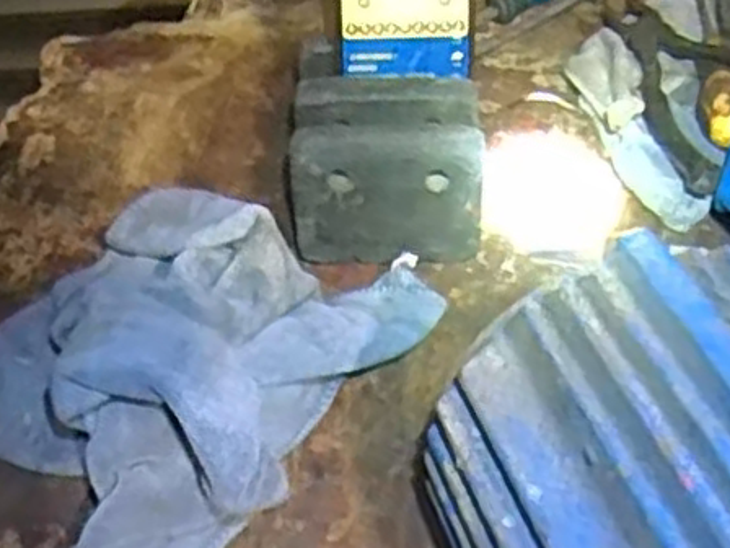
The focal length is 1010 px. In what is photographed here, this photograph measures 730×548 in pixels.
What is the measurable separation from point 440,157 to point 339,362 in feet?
0.405

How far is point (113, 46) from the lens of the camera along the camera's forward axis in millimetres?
726

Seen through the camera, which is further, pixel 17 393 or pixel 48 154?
pixel 48 154

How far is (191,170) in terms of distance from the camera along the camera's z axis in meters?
0.636

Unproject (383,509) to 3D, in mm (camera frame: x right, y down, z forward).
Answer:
(9, 108, 466)

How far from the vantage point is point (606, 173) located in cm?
61.9

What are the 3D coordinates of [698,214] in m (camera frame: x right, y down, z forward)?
(0.190, -0.034, 0.576)

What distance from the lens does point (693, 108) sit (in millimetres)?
616

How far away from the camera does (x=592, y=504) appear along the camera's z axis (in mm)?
314

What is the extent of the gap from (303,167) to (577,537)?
0.272 m

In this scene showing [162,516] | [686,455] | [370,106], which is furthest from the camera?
[370,106]

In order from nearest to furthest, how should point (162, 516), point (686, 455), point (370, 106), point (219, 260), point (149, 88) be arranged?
point (686, 455), point (162, 516), point (219, 260), point (370, 106), point (149, 88)

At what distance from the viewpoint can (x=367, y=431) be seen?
498 millimetres

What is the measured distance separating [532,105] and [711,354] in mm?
379

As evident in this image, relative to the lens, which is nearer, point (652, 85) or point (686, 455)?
point (686, 455)

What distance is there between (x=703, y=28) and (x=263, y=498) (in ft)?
1.454

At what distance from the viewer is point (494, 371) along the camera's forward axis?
0.353 meters

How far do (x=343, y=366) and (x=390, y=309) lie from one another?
5.8cm

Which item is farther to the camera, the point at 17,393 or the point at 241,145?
the point at 241,145

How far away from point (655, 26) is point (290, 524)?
403 millimetres

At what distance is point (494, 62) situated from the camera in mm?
702

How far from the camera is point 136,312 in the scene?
0.406 m

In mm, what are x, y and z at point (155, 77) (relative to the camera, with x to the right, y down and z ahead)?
(-145, -136, 701)
